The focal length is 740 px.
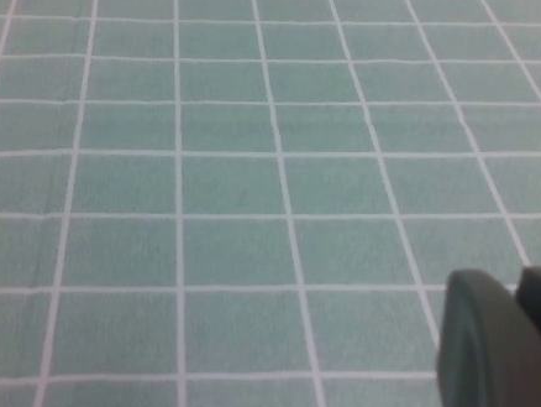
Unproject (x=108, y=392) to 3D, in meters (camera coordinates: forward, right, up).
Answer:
(0.252, -0.055, -0.064)

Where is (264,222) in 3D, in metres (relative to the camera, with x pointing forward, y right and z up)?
(0.317, -0.002, -0.008)

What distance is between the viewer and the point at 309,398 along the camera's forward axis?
0.853 feet

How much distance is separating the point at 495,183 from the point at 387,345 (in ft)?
0.37

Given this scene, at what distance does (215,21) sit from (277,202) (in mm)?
147

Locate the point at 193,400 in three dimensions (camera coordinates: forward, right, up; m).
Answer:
(0.254, -0.026, -0.067)

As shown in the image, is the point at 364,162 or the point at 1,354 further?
the point at 364,162

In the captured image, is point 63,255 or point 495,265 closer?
point 63,255

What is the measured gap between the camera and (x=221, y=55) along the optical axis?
40.1cm

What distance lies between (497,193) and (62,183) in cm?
19.5

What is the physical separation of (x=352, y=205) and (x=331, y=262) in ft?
0.12

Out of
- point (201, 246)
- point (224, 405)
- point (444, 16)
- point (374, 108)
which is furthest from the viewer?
point (444, 16)

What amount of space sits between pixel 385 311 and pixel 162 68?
17.8 cm

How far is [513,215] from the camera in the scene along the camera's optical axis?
1.104 feet

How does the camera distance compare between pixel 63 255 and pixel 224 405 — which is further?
pixel 63 255

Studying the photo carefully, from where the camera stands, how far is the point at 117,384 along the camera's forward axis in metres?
0.25

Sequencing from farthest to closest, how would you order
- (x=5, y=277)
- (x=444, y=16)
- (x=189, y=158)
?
(x=444, y=16) → (x=189, y=158) → (x=5, y=277)

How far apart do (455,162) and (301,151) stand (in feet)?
0.24

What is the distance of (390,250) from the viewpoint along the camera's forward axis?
31.3cm

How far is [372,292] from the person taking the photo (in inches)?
11.68

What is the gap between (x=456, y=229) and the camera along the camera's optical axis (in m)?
0.33

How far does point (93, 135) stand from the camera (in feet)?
1.12

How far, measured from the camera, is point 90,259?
291 mm
